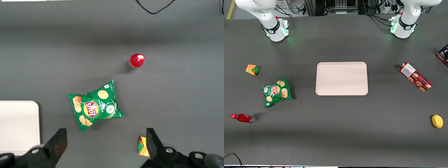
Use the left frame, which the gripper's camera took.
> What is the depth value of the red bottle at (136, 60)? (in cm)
46.1 centimeters.
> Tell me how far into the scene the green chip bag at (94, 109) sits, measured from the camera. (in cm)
51.8 centimeters.
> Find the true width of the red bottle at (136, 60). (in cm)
5.3 centimeters.
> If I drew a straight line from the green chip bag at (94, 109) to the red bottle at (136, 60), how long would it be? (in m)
0.234 meters.
